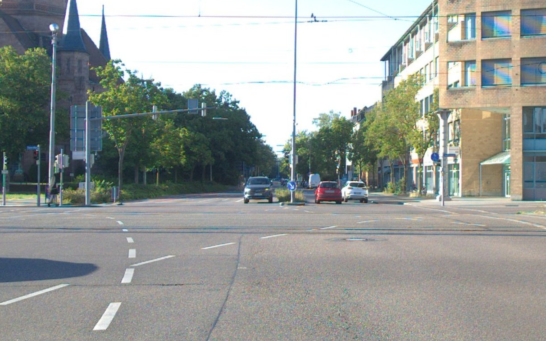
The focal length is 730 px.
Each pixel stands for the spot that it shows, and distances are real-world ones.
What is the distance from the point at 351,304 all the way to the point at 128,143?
2528 inches

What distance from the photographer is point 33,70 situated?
79990 millimetres

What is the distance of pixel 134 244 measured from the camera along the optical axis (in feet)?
50.5

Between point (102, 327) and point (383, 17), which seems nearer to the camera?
point (102, 327)

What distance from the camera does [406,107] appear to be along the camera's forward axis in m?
67.6

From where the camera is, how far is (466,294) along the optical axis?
8836 millimetres

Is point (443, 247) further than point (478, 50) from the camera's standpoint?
No

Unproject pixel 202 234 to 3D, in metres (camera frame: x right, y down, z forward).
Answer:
(-1.78, 1.54, 18.53)

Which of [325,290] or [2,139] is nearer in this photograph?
[325,290]

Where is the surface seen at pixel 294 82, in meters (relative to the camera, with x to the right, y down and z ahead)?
(1.35, -5.31, 45.83)

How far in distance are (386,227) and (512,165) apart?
36.6m

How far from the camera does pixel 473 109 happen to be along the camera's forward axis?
217ft

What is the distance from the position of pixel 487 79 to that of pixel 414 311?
50.5m

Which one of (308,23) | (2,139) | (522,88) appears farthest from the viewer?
(2,139)

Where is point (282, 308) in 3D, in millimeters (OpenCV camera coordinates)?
(107, 1454, 8084)

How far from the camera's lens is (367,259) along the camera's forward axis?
40.2 feet

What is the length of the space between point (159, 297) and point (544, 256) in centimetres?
731

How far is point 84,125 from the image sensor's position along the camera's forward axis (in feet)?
157

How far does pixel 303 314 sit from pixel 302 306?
454mm

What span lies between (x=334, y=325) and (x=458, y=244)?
8.39 m

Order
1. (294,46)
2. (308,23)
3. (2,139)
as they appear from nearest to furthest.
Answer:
(308,23) → (294,46) → (2,139)

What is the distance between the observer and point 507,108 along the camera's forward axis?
56805 millimetres

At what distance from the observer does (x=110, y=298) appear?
8.89m
